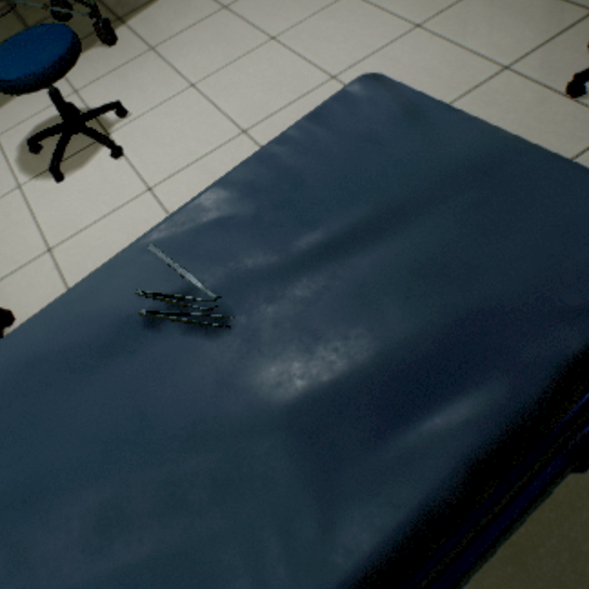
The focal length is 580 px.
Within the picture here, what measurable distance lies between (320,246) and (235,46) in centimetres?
218

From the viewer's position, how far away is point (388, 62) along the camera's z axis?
263 centimetres

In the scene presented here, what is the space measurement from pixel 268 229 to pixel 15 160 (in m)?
2.10

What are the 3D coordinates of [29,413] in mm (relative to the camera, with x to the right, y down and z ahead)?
(-477, 211, 1029)

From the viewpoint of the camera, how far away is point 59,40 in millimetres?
2182

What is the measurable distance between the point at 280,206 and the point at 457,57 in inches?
70.1

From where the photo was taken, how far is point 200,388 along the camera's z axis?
1019 millimetres

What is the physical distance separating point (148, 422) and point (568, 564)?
1100 millimetres

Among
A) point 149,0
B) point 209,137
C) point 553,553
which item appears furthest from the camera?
point 149,0

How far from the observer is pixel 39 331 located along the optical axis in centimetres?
111

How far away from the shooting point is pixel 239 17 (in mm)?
3052

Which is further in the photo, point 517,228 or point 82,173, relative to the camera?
point 82,173

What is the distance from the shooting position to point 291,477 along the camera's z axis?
0.93 m

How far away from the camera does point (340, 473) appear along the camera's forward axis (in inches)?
36.2

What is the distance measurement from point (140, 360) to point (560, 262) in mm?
727

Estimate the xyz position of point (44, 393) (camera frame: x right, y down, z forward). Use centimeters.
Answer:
(-46, 18, 105)

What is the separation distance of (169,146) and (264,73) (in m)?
0.61

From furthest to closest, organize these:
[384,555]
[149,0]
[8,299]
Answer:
1. [149,0]
2. [8,299]
3. [384,555]

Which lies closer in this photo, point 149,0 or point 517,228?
point 517,228

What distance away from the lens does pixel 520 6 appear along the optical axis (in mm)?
2694

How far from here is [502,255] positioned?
1.07m

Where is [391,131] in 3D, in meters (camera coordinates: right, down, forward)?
(0.20, -0.35, 1.26)

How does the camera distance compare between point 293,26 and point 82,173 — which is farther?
point 293,26
